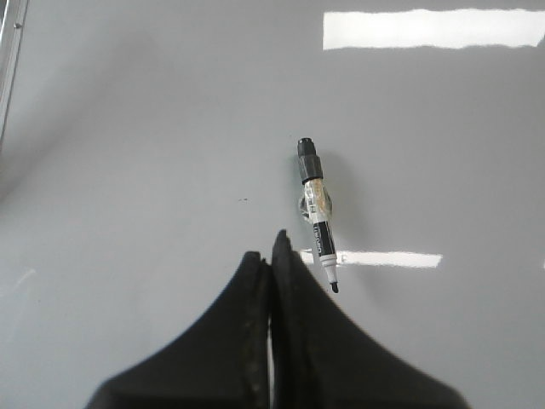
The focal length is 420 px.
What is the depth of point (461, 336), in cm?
35.7
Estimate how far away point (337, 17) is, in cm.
43.2
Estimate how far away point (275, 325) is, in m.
0.102
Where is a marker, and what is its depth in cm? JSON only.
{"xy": [311, 172], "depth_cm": 36.5}
